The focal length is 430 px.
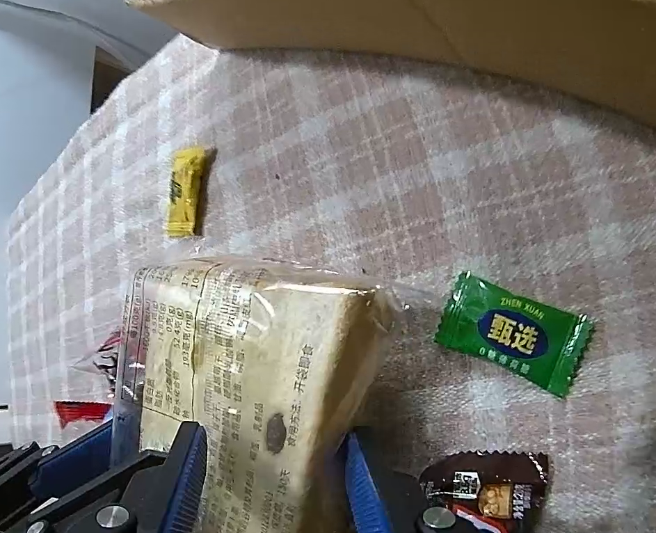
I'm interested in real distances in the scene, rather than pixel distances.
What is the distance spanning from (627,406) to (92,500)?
163 millimetres

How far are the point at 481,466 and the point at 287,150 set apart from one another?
0.145m

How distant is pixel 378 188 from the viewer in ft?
0.519

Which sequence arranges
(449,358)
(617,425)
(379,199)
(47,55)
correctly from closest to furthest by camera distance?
(617,425) → (449,358) → (379,199) → (47,55)

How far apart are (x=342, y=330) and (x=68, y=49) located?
759 mm

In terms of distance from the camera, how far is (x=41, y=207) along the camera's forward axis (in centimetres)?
33.2

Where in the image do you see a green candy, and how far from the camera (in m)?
(515,333), 0.121 m

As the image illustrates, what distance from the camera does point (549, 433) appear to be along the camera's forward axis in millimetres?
112

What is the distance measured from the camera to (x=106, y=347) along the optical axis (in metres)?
0.191

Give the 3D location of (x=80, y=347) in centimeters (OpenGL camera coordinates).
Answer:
(-17.4, -5.4, -26.3)

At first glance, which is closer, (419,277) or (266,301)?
(266,301)

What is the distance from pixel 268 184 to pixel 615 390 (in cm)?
15.6

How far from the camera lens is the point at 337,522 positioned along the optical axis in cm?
10.9

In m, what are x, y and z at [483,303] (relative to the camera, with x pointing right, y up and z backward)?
(0.049, -0.010, -0.127)

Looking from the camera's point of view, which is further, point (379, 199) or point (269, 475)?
point (379, 199)

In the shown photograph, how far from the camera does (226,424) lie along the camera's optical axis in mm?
111

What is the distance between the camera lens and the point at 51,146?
513 millimetres

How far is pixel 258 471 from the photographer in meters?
0.105
